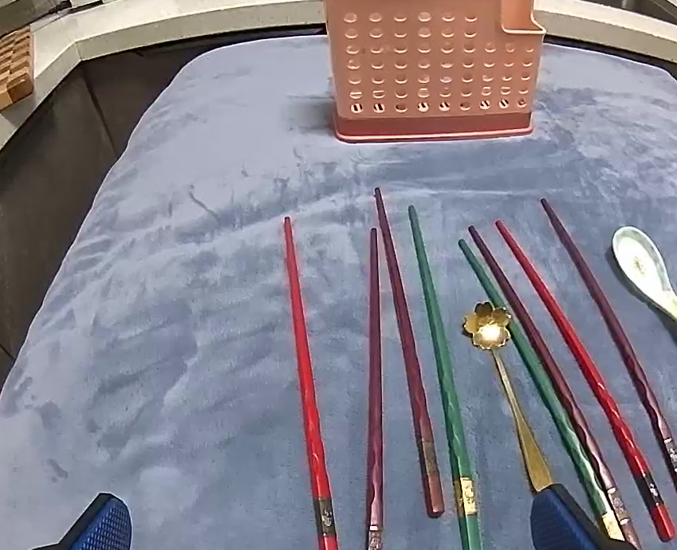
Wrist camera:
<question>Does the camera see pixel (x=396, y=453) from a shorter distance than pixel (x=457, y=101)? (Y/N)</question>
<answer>Y</answer>
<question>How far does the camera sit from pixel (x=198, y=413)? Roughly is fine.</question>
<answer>Close to 10 inches.</answer>
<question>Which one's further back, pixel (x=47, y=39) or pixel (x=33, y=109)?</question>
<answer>Looks like pixel (x=47, y=39).</answer>
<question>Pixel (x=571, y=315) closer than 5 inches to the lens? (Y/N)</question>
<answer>N</answer>
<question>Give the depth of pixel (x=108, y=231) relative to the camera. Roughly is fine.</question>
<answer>Estimated at 15 inches.</answer>
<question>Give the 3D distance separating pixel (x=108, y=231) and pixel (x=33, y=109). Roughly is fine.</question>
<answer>Around 14 inches, point to point.</answer>
